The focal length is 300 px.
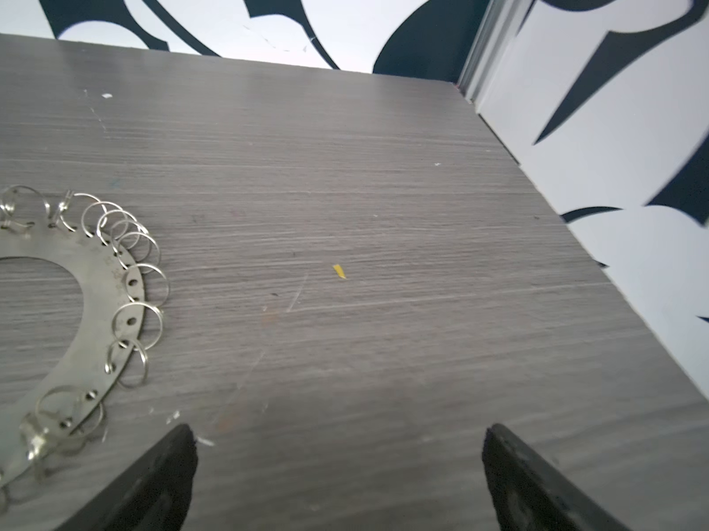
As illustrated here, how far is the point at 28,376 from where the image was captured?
12.5 centimetres

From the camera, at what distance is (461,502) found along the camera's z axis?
12.9 centimetres

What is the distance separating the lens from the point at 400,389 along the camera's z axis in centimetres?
15.3

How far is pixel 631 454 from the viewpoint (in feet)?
0.515

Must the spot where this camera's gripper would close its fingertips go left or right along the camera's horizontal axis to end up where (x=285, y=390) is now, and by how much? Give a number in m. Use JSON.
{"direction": "left", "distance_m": 0.028}

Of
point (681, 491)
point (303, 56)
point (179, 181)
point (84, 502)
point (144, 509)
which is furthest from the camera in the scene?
point (303, 56)

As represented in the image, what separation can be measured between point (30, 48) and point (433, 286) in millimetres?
447

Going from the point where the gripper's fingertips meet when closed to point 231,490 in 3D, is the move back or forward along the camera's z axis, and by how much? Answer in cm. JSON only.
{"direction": "forward", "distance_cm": 2.2}

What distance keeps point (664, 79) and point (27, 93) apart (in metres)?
0.537

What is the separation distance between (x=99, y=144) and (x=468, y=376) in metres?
0.302

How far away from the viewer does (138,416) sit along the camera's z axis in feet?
0.406

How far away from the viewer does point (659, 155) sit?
26.5 cm

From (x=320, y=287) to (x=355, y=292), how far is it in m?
0.022

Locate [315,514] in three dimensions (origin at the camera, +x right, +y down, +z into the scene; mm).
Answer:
(-16, 92, 116)

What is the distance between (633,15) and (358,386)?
1.267 feet

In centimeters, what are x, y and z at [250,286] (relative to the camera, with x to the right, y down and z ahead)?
(-6.2, 1.2, 17.3)

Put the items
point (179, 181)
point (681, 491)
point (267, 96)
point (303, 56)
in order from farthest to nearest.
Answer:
point (303, 56) > point (267, 96) > point (179, 181) > point (681, 491)

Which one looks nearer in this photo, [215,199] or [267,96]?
[215,199]

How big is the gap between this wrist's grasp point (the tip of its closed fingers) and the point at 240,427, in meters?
0.059

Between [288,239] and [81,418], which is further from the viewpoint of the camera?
[288,239]

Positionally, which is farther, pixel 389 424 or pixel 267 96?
pixel 267 96

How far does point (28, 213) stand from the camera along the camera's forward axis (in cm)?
17.4

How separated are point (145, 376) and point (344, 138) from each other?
0.245 m

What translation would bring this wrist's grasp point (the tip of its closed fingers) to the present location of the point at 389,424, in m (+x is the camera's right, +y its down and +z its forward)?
(0.022, 0.020, 0.048)

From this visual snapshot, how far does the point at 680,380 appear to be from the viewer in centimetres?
19.2

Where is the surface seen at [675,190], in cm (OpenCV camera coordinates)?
(26.1, -5.7, 25.5)

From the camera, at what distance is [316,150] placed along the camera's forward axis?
271mm
